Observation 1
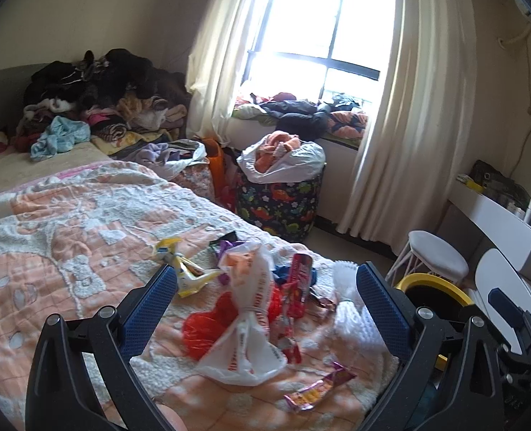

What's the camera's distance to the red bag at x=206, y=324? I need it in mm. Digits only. 217
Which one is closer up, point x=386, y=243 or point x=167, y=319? point x=167, y=319
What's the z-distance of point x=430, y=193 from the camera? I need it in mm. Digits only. 1046
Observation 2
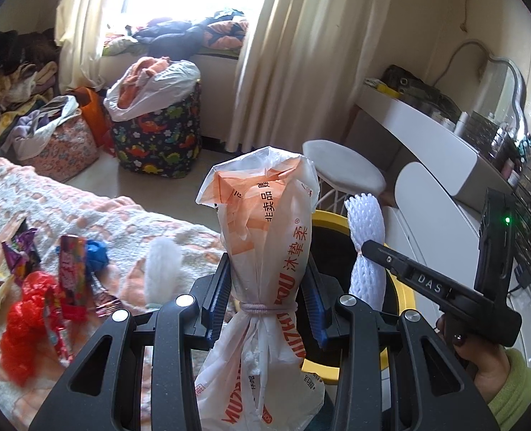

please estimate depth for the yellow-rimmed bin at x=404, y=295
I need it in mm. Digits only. 273
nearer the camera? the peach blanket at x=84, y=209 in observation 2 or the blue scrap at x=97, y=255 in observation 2 blue scrap
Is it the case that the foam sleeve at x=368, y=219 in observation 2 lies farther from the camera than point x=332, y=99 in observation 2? no
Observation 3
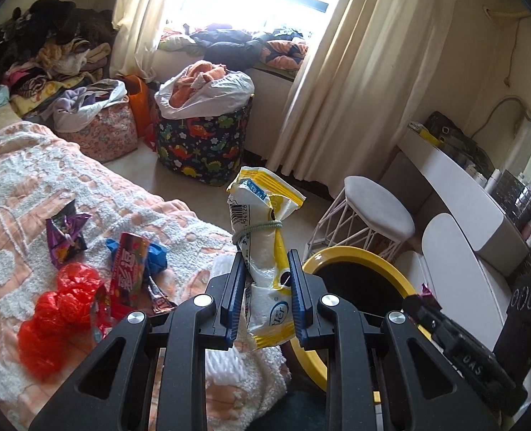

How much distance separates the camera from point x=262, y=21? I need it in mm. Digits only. 1392
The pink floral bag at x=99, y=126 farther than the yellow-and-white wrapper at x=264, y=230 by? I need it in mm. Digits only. 741
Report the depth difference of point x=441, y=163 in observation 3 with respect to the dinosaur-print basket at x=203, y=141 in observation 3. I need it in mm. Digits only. -327
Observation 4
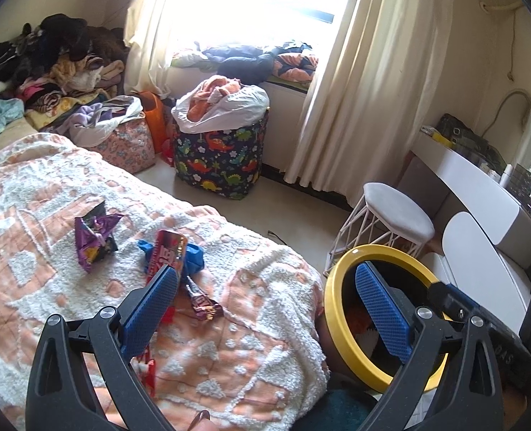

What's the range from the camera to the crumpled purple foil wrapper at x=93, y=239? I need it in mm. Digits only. 190
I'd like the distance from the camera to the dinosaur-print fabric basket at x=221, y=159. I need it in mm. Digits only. 1049
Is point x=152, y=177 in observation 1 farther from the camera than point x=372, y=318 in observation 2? yes
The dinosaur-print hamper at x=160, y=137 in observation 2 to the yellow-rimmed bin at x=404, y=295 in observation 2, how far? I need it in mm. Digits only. 1077
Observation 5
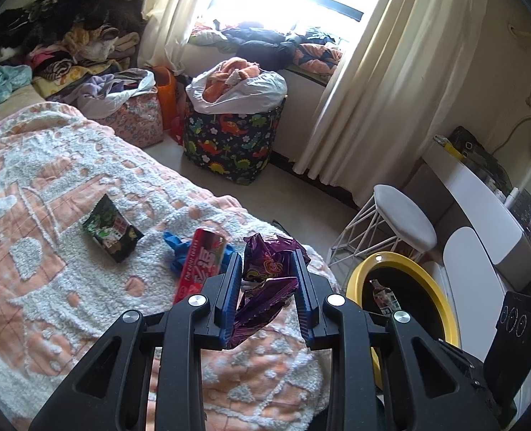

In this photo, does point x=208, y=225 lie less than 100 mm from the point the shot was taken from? no
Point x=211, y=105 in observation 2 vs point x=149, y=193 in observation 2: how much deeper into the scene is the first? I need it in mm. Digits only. 168
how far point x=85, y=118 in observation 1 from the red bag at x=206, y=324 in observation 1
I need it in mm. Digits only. 1554
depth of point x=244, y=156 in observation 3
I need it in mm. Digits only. 1420
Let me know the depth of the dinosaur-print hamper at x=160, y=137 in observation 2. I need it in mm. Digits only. 913
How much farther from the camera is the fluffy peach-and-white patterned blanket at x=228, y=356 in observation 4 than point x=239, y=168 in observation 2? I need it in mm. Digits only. 70
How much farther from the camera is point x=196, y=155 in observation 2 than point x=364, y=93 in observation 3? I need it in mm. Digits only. 222
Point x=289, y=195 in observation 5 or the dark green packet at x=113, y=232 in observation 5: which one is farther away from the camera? point x=289, y=195 in observation 5
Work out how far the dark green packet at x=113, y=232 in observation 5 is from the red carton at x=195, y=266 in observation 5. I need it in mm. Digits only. 109
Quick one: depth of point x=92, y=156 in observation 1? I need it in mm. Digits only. 714
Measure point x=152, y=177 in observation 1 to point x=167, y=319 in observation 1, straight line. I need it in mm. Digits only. 469
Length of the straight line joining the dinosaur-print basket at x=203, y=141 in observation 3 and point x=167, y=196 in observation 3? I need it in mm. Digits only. 334
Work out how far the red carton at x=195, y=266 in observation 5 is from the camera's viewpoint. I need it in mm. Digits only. 185
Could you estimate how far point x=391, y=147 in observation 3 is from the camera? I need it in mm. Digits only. 1087
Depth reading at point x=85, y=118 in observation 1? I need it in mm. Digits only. 984
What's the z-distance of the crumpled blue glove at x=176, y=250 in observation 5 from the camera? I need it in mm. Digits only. 211
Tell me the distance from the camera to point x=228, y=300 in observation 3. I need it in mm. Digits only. 81
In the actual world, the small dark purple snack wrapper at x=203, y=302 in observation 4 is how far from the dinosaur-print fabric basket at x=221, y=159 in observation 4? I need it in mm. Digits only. 938
